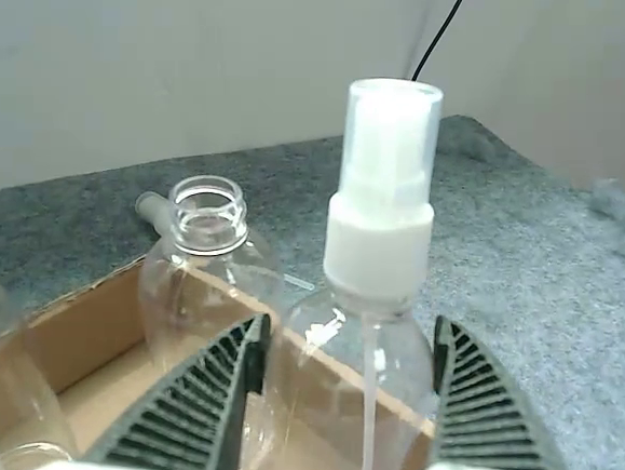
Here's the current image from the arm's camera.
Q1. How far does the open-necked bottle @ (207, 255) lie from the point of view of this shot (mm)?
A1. Roughly 134 millimetres

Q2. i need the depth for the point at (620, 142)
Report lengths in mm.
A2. Roughly 635 millimetres

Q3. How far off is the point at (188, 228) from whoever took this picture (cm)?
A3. Roughly 12.8 centimetres

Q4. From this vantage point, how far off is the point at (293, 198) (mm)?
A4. Roughly 334 millimetres

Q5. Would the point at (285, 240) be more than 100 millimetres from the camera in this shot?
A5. Yes

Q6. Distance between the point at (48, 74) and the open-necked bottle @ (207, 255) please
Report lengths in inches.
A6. Roughly 9.1 inches

